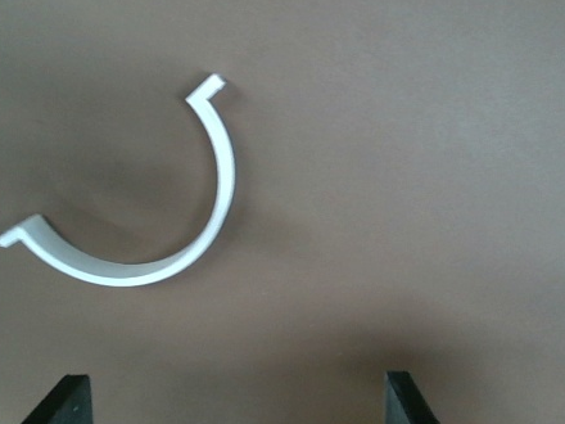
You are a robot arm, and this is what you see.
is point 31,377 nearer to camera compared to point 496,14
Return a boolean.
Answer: False
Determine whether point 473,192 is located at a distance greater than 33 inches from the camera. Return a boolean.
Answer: False
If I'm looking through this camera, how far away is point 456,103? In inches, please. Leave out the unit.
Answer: 13.6
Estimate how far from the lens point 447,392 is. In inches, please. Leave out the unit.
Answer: 15.9
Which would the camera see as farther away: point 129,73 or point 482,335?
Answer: point 482,335
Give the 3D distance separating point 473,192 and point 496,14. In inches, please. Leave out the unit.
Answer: 4.8
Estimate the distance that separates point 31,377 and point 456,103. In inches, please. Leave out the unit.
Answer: 15.3
